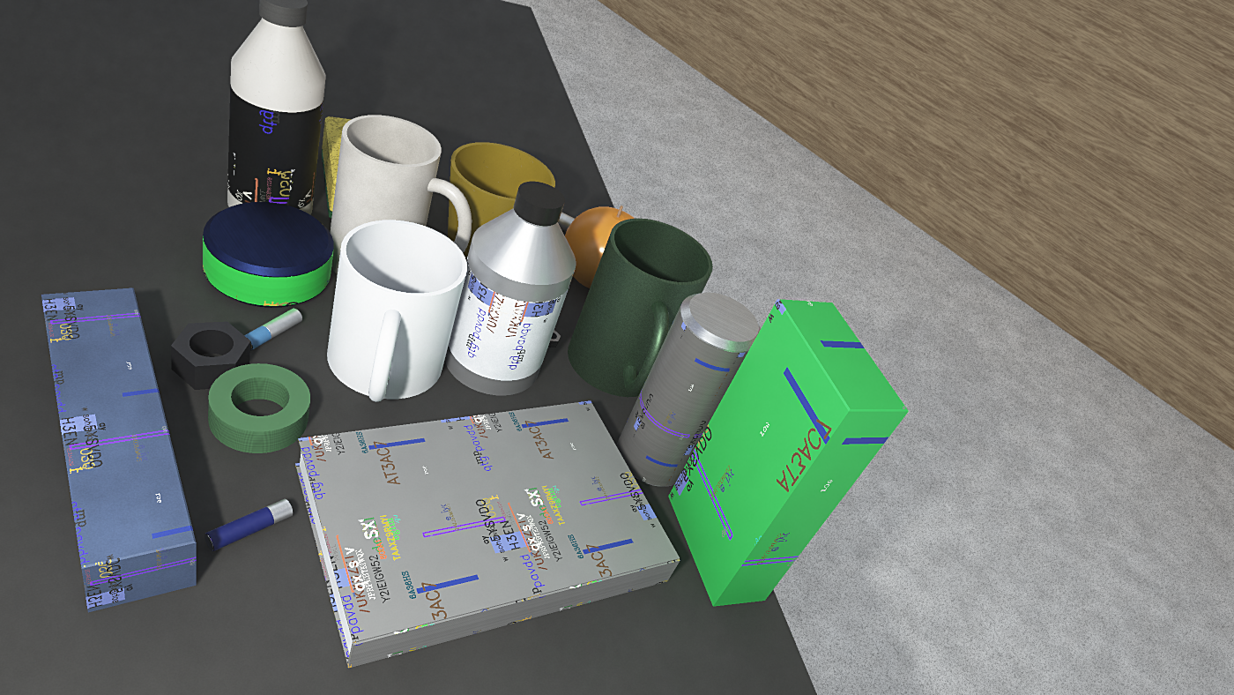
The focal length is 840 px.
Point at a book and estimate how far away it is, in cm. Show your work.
Location: (474, 525)
Opposite edges: (319, 554), (630, 471)
Size in pixels = √((630 - 319)² + (554 - 471)²) = 322 px
Physical size ≈ 19.3 cm
Distance = focal length · physical size / size in pixels = 840 · 19.3 / 322 = 50.3 cm
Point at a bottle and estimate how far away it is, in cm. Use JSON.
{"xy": [275, 110], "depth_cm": 58.7}
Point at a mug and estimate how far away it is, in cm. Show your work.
Location: (392, 311)
Opposite edges: (334, 297), (452, 326)
Size in pixels = √((452 - 334)² + (326 - 297)²) = 122 px
Physical size ≈ 7.4 cm
Distance = focal length · physical size / size in pixels = 840 · 7.4 / 122 = 51.0 cm
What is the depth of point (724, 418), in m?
0.508
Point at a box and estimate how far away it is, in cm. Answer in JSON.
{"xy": [117, 451], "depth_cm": 42.3}
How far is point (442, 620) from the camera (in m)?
0.427
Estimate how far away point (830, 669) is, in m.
1.336
